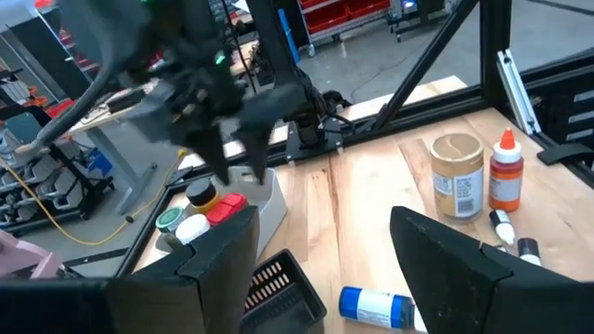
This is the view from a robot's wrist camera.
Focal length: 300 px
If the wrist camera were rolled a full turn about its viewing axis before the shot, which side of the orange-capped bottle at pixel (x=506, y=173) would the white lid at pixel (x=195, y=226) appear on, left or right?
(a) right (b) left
b
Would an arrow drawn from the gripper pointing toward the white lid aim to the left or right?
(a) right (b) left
b
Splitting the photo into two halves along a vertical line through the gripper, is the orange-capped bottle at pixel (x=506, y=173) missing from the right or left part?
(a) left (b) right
a
